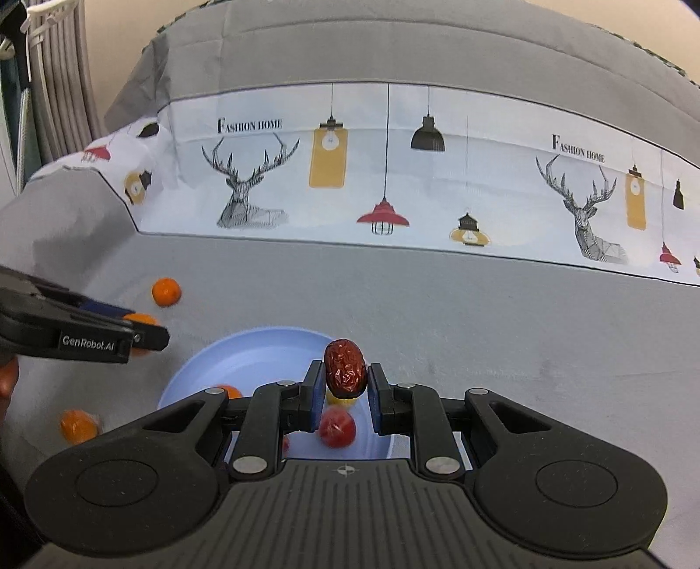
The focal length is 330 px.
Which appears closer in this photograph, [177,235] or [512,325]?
[512,325]

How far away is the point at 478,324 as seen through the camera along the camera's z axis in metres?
0.346

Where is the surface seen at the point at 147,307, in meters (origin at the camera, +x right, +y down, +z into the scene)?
(-0.259, 0.017, 0.372)

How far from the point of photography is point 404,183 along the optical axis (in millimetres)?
515

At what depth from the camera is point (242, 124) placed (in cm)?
53.1

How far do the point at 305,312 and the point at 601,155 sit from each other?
23.93 inches

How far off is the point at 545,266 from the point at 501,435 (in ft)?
1.491

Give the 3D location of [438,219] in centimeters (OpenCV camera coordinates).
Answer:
(14.5, -11.8, 50.0)

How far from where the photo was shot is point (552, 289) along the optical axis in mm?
391

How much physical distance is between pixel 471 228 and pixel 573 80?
1.248 ft

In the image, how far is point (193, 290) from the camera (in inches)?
15.62

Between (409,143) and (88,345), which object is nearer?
(88,345)

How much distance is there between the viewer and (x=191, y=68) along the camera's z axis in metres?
0.480

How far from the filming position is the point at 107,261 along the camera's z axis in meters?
0.431

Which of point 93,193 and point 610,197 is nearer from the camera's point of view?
point 93,193

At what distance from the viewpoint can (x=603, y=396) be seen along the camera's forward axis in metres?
0.256

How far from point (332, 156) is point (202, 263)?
279 mm

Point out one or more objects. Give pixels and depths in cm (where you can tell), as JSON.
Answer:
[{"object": "dark red date", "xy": [344, 368], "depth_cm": 14.4}, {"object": "white printed band", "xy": [394, 184]}]
